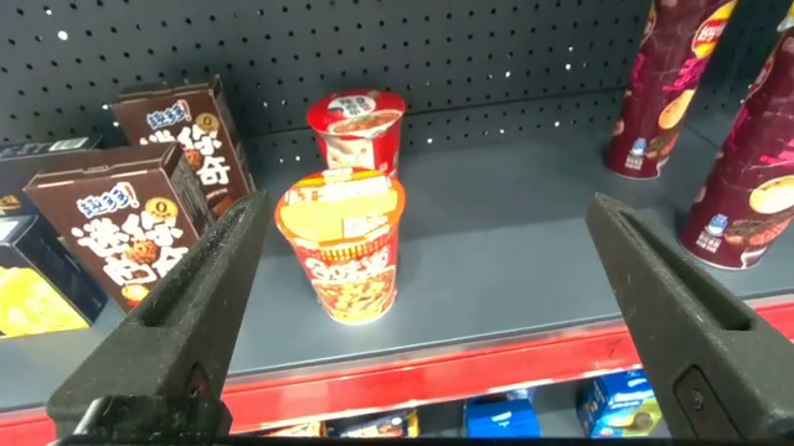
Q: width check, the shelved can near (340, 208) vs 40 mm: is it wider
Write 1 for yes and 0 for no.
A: 1
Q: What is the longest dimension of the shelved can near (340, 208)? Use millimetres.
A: 117 mm
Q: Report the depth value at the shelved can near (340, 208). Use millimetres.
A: 286 mm
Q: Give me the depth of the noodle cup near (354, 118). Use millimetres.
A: 393 mm
